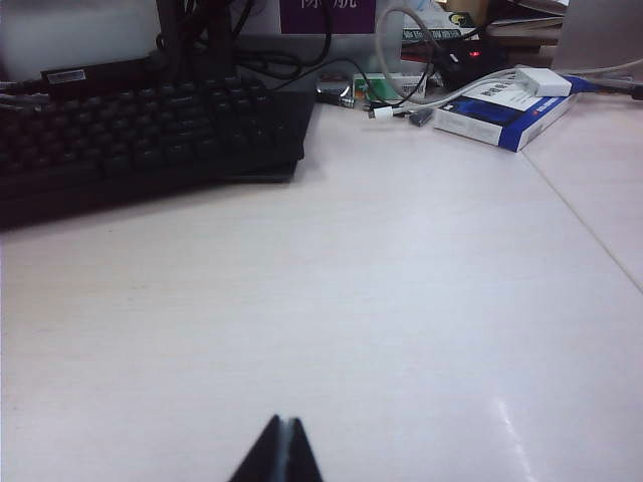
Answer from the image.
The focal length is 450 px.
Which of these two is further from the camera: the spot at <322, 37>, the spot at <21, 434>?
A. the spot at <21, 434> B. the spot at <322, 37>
B
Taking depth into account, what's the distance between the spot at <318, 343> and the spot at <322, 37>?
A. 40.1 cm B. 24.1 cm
A
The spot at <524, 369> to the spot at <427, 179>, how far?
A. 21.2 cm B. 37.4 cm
A
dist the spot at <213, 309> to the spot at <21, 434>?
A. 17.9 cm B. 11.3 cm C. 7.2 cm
B
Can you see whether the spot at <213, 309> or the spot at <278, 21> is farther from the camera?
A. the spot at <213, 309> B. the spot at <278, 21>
B
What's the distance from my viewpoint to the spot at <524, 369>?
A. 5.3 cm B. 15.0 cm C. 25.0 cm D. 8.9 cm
C
